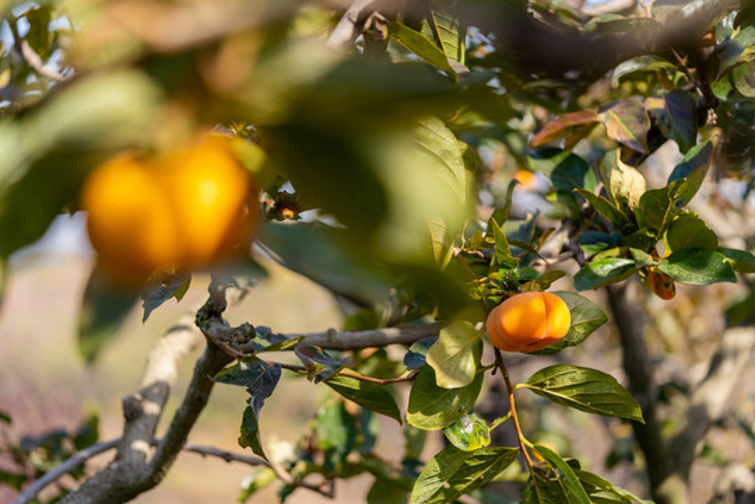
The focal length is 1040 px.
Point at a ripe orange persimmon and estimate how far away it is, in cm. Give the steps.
Location: (168, 210)
Edges: (88, 231), (250, 188)
Size in the image = sqrt((250 - 88)**2 + (231 - 188)**2) = 168 px
True size ~ 7.7 cm
Distance = focal length * true size / size in the image = 1040 * 7.7 / 168 = 47.7 cm
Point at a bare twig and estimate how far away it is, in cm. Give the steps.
Location: (353, 374)
Edges: (267, 361), (413, 380)
Size in the image = sqrt((413 - 267)**2 + (380 - 361)**2) = 147 px
True size ~ 12.8 cm
Distance = focal length * true size / size in the image = 1040 * 12.8 / 147 = 90.6 cm
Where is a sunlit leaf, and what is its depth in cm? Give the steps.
Location: (585, 391)
Edges: (531, 375), (639, 408)
Size in the image = sqrt((639 - 531)**2 + (408 - 375)**2) = 113 px
True size ~ 9.3 cm
Distance = focal length * true size / size in the image = 1040 * 9.3 / 113 = 85.6 cm
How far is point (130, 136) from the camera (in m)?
0.466
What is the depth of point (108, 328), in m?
0.490
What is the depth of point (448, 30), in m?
0.834
